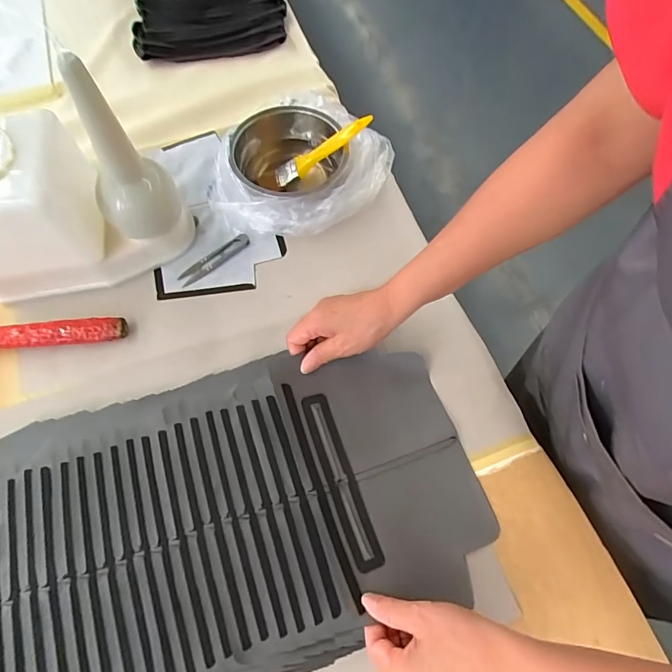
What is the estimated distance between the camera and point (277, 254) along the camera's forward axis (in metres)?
0.581

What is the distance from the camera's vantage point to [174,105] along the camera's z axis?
2.244 feet

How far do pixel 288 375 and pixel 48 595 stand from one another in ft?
0.992

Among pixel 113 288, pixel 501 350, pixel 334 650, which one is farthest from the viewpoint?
pixel 501 350

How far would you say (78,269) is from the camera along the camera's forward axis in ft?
1.712

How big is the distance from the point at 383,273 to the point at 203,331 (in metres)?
0.251

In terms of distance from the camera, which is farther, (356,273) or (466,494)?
(356,273)

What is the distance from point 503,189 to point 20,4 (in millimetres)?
920

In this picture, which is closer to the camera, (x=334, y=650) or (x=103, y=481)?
(x=334, y=650)

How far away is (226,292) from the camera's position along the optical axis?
0.560 metres

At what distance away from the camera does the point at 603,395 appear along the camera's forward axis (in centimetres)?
39.1

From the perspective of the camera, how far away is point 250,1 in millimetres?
748

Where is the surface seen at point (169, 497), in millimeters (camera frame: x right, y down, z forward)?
(-168, 163, 452)

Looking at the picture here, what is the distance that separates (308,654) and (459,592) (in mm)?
149

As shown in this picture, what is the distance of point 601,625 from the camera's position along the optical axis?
0.409 metres

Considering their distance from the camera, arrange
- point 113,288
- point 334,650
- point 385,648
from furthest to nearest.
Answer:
point 113,288
point 334,650
point 385,648

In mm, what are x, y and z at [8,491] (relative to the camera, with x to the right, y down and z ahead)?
(-339, 160, 462)

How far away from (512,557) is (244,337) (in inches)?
14.61

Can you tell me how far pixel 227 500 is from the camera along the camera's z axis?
449 millimetres

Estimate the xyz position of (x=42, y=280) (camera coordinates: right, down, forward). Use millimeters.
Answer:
(-344, -65, 523)

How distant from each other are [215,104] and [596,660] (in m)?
0.781

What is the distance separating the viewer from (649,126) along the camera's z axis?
31.0 centimetres

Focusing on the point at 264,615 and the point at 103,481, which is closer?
the point at 264,615
